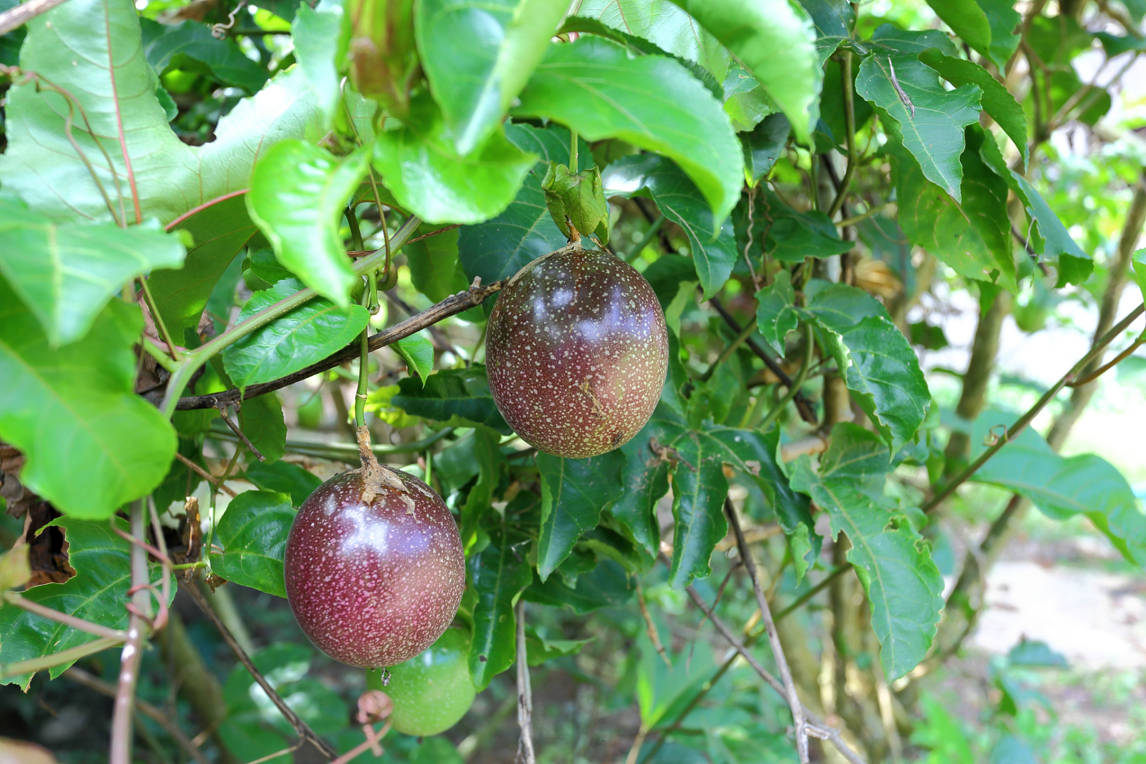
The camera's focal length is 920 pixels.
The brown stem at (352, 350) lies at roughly 28.8 cm from the camera.
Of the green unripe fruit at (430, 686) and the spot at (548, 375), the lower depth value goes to the spot at (548, 375).
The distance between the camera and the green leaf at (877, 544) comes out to 37.0 cm.
